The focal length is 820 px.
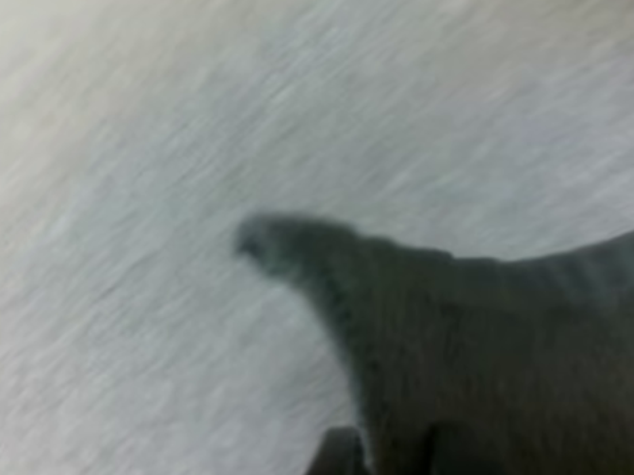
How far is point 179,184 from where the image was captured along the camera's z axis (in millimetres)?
305

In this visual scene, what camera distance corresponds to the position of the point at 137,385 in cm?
27.2

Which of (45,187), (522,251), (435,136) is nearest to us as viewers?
(522,251)

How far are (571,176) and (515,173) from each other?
0.017 m

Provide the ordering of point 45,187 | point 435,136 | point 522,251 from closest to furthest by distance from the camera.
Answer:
point 522,251, point 435,136, point 45,187

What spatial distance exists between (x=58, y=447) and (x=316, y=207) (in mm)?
115

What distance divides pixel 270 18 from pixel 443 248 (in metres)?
0.128

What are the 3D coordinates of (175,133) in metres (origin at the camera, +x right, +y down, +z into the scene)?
(-0.053, -0.039, 0.317)

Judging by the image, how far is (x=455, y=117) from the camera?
0.922ft

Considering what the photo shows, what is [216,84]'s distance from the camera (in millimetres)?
323

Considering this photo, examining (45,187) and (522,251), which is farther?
(45,187)

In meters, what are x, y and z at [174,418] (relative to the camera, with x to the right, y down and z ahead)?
(-0.045, 0.058, 0.262)

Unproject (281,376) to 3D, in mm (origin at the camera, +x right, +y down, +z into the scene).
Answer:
(-11, 44, 257)

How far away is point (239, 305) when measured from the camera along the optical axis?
10.79 inches

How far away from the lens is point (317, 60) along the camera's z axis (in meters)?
0.312

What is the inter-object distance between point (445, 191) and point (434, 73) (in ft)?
0.160

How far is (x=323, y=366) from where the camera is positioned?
10.02 inches

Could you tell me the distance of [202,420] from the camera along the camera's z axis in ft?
0.849

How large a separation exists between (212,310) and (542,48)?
0.470 feet

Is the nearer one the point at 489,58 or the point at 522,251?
the point at 522,251

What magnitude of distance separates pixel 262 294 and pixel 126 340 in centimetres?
5.0

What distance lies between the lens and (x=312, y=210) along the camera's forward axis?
282 millimetres

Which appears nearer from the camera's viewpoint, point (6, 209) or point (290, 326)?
point (290, 326)
